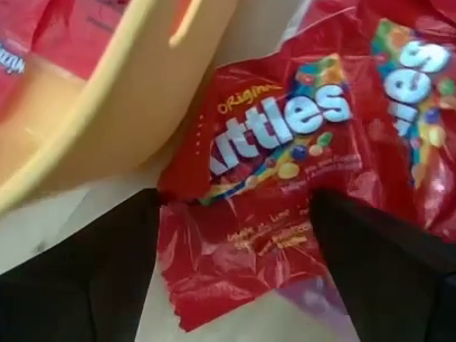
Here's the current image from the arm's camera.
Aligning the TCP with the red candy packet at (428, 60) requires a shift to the right.
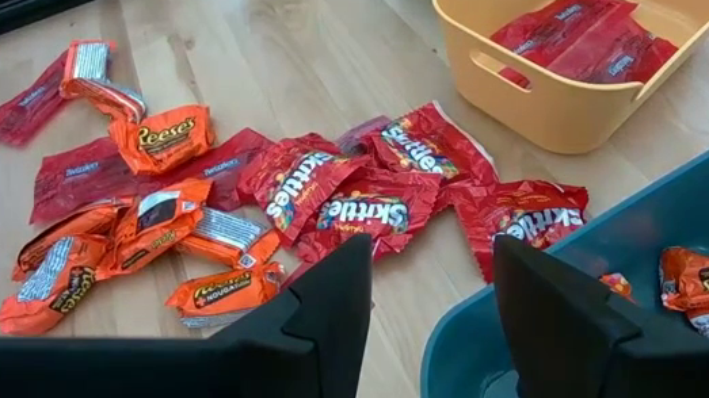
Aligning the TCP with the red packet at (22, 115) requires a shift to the left.
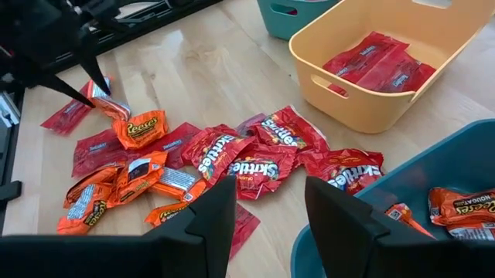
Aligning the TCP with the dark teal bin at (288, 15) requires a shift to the right.
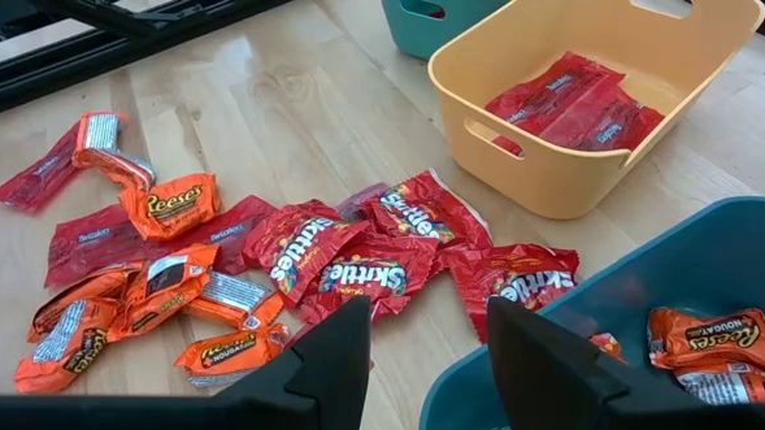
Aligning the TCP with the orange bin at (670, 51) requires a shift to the right.
